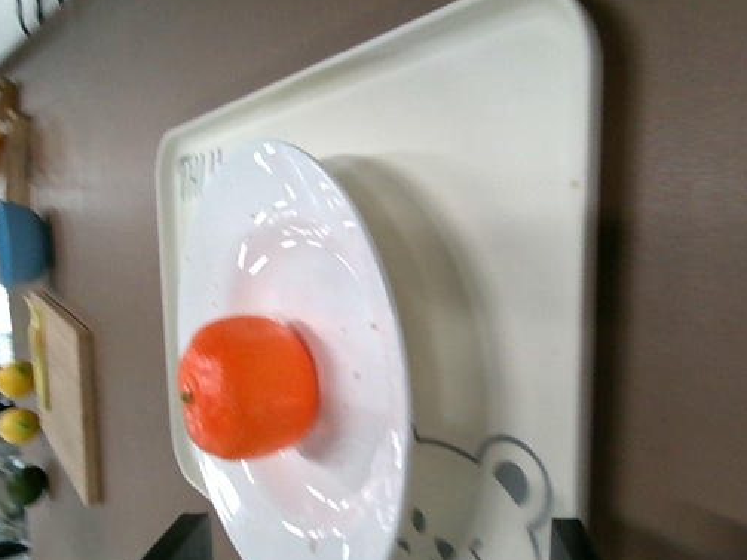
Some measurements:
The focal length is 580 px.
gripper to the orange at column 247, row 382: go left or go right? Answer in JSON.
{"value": "left"}
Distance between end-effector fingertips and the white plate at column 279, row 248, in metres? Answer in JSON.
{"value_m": 0.175}
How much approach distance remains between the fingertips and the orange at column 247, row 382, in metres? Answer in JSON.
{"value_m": 0.108}
